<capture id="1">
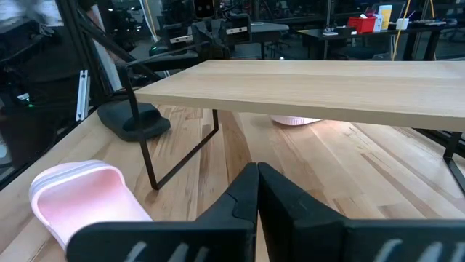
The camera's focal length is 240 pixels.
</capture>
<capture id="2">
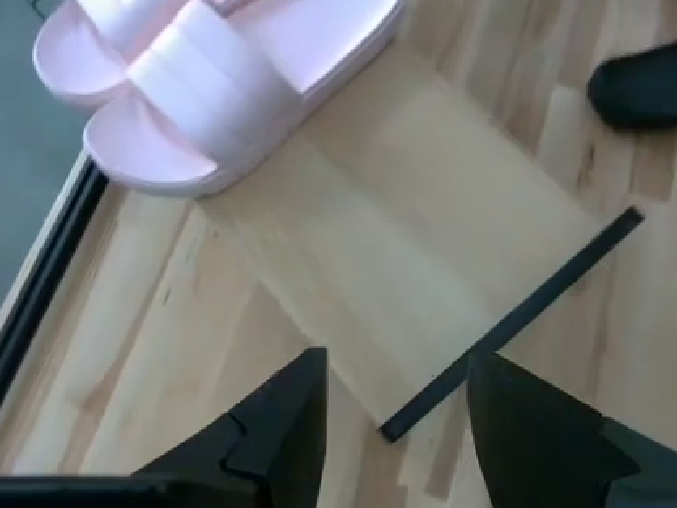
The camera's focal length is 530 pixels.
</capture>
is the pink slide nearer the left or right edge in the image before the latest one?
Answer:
Left
